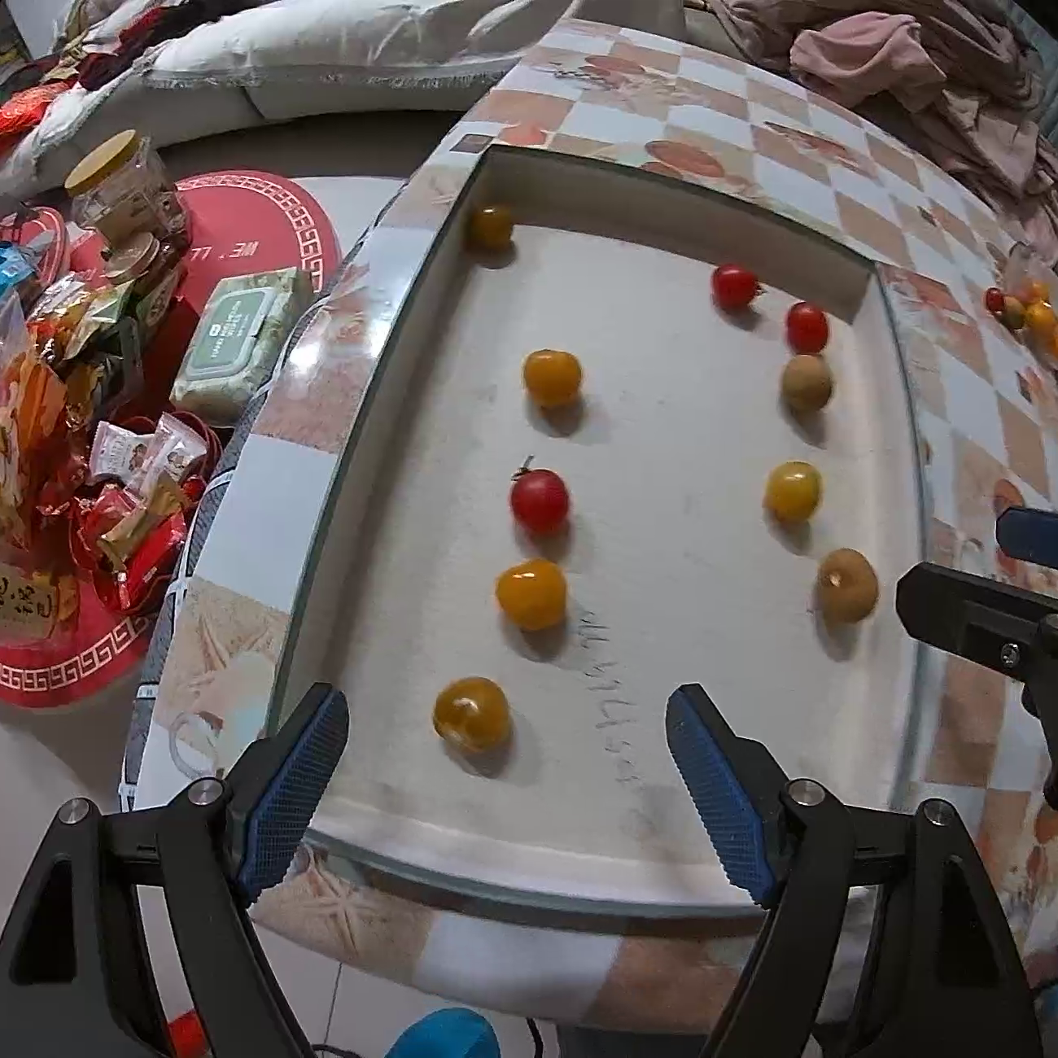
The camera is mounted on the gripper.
- Measuring sideways from the brown fruit located at 847,578, which edge of the frame, right or left, could a ruler reach in the shortest distance?
- Right
- Which vertical edge of the picture, right or left, is furthest from the brown fruit located at 847,578?
- Left
